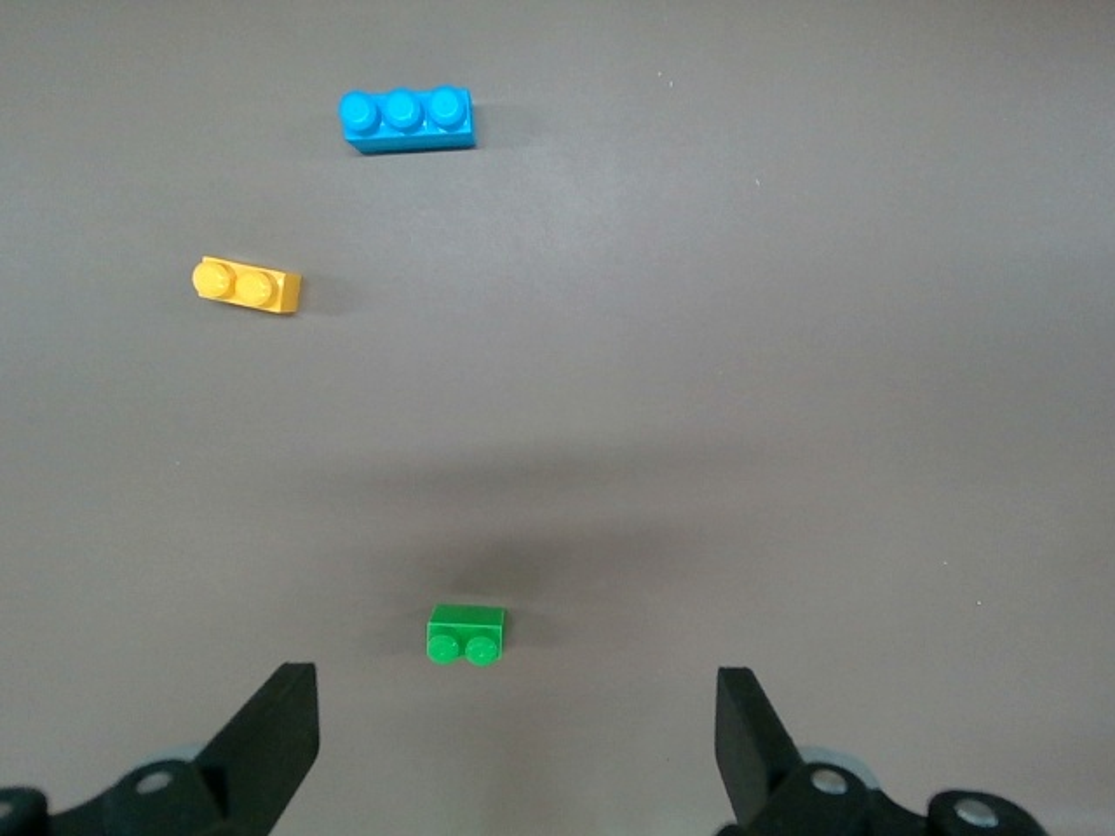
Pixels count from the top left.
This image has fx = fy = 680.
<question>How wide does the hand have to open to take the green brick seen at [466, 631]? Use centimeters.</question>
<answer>Maybe 4.3cm.</answer>
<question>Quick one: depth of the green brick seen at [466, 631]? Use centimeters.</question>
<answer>It's about 56.4cm away.</answer>
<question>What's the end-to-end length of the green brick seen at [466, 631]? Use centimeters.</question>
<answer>I'd say 6.2cm.</answer>
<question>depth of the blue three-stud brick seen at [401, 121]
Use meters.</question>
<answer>0.481m, roughly.</answer>
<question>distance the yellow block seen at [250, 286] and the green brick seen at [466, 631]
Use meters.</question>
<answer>About 0.322m.</answer>
